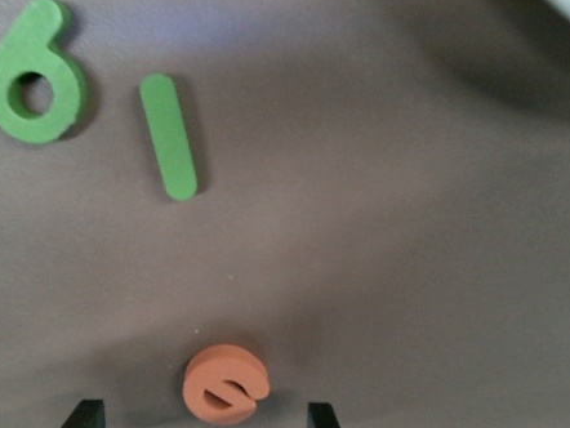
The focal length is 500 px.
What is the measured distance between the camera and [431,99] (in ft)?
0.456

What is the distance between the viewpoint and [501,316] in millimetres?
162

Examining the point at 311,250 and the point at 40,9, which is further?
the point at 311,250

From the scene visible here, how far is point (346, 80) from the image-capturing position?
0.135 m

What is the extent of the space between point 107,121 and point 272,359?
0.287ft

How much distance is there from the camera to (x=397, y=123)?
0.140 meters

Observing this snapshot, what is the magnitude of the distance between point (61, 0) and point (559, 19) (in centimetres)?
12.5

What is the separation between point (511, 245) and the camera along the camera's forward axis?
0.508ft

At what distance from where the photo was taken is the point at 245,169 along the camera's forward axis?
139 millimetres

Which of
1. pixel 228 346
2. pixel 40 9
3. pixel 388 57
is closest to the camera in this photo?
pixel 40 9

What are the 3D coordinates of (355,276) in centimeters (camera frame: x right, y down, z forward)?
(2.1, 1.9, 15.2)

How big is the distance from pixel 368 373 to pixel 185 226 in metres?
0.077

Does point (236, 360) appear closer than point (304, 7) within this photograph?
No

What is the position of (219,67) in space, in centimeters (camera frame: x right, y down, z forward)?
(-1.7, -3.8, 13.0)

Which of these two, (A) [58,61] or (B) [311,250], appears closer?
(A) [58,61]

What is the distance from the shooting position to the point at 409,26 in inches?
5.21

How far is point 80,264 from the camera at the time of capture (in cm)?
14.1

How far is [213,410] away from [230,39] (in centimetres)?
11.1

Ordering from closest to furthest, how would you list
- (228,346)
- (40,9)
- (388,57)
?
(40,9) → (388,57) → (228,346)

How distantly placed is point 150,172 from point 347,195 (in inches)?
2.19

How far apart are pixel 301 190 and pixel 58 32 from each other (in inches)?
2.89

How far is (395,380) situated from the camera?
0.165 m

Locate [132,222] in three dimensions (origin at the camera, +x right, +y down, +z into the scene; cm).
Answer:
(-4.4, 0.2, 13.9)
